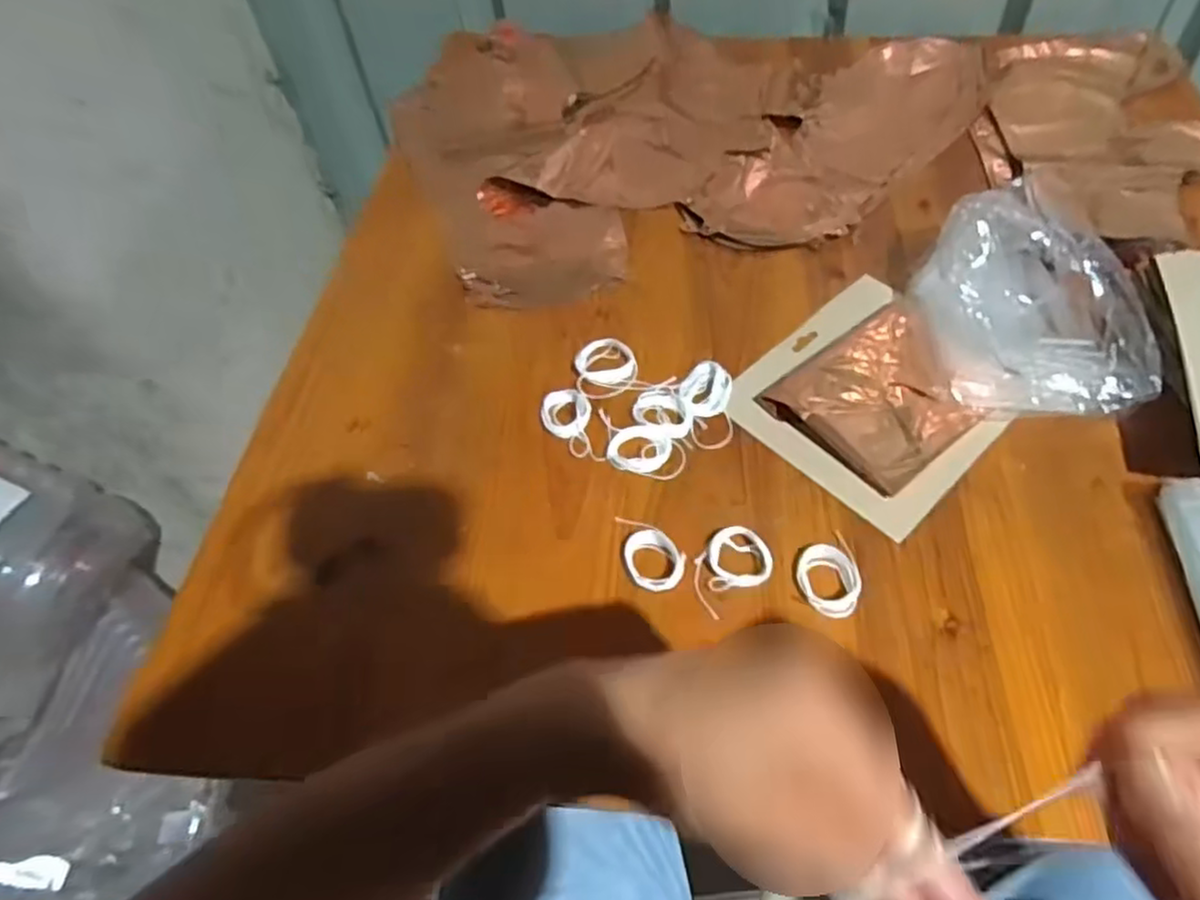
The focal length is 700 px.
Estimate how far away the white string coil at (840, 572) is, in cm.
43.0
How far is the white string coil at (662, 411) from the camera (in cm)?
50.8
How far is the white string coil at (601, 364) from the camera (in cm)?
53.7
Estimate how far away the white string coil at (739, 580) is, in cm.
43.5
